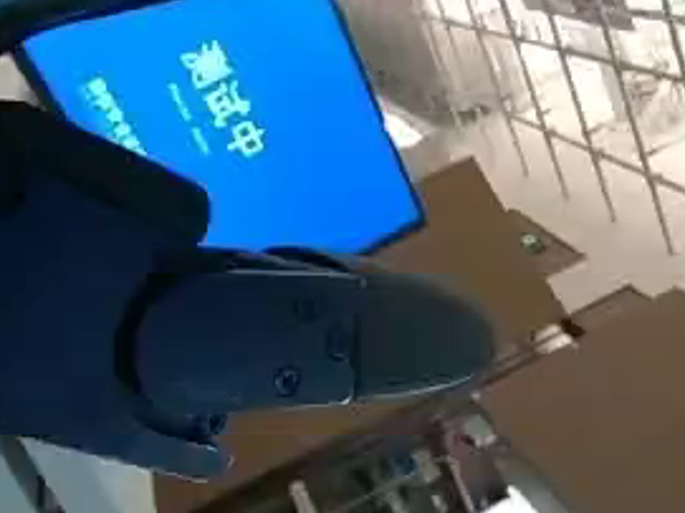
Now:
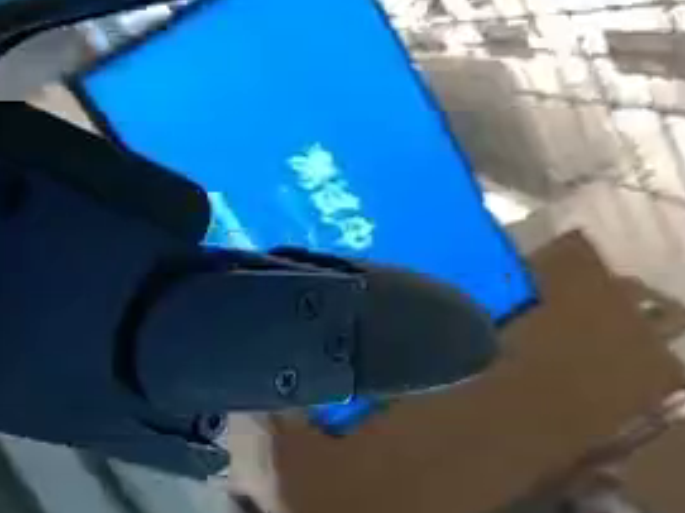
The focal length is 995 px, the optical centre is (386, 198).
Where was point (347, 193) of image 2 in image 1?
[239, 95]
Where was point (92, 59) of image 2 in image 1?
out of view
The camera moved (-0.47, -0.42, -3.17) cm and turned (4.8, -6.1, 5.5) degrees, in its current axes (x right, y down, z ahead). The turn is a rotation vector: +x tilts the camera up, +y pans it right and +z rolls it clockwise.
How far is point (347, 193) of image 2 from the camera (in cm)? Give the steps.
Match in image 1: (239, 95)
Lens distortion: small
Without the rotation = (239, 95) rotated by (-4.8, 6.1, -5.5) degrees = (341, 189)
Shift in x = 341 − 347 = -6 px, too small to triangulate
Depth ≈ 124.4 cm
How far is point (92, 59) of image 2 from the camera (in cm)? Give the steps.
Match in image 1: out of view, so can't triangulate
Depth ≈ 113.1 cm
